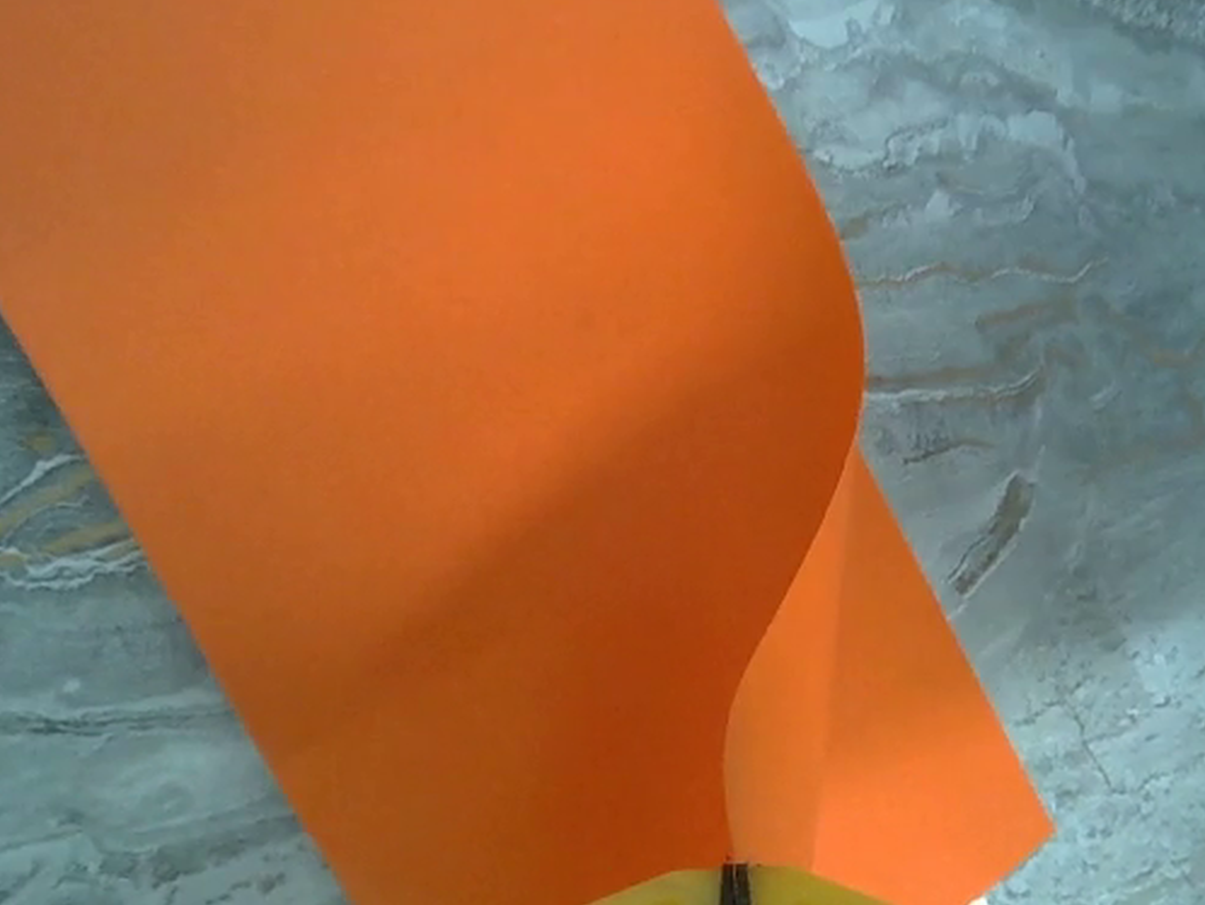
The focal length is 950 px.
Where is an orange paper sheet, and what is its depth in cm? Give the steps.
Pixel: (431, 308)
Edges: (171, 592), (836, 245)
Size in pixels = √((836 - 171)² + (592 - 245)²) = 750 px
Actual size ≈ 10.6 cm
Distance = focal length · actual size / size in pixels = 950 · 10.6 / 750 = 13.4 cm
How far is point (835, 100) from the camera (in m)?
0.154
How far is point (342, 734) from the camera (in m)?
0.118
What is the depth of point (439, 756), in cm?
12.2
